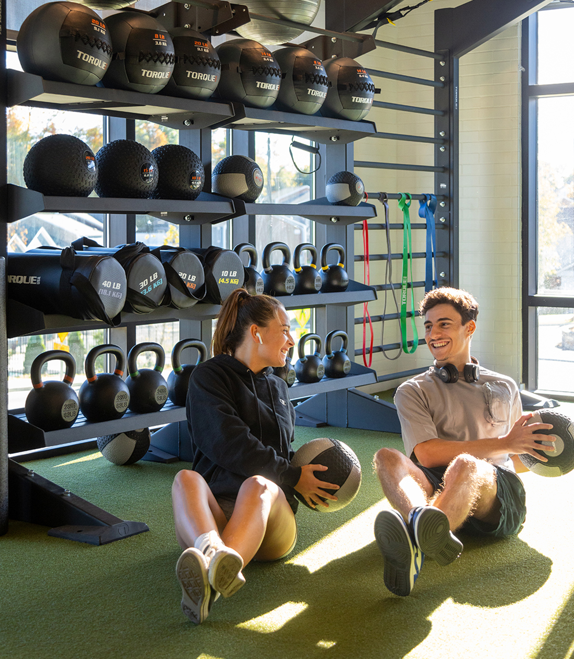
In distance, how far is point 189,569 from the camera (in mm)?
1979

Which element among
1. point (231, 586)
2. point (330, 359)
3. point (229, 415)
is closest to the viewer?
point (231, 586)

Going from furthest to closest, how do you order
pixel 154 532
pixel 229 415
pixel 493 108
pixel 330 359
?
pixel 493 108 → pixel 330 359 → pixel 154 532 → pixel 229 415

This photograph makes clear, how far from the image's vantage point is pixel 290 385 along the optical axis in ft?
13.6

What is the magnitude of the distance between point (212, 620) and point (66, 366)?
154 cm

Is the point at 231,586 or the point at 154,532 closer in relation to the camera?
the point at 231,586

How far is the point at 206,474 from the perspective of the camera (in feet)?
8.28

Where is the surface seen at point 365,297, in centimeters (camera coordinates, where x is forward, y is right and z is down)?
(447, 48, -20)

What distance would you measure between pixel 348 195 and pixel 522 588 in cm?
250

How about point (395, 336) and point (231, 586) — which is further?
point (395, 336)

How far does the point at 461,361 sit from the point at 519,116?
12.2 ft

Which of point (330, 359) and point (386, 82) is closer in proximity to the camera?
point (330, 359)

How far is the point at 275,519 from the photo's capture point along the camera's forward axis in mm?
2354

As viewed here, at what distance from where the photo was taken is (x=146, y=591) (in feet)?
7.95

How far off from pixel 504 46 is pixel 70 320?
4.32 m

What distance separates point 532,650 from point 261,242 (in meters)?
3.82

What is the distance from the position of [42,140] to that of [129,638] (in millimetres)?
1999

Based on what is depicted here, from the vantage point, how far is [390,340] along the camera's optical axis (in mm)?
6246

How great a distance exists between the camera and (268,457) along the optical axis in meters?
2.39

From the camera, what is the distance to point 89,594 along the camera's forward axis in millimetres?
2410

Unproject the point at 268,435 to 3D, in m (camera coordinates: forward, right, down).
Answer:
(2.58, -0.06, 0.38)

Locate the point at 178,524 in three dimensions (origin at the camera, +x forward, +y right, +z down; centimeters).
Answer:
(222, -33, 59)

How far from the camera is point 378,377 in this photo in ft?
17.8
